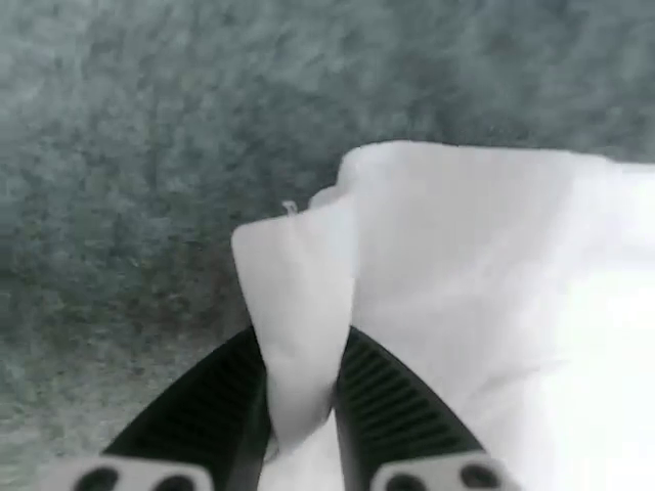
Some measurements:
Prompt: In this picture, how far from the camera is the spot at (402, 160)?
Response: About 11.5 cm from the camera.

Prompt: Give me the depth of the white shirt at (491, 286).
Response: 12.8 cm from the camera.

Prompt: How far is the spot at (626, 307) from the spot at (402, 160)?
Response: About 8.0 cm.

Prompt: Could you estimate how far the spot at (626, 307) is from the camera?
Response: 13.3 cm or so.

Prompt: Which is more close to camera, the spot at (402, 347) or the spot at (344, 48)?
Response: The spot at (344, 48), it seems.

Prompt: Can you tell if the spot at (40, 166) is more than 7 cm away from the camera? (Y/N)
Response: Y

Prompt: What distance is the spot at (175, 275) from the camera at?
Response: Somewhere near 12.3 cm.

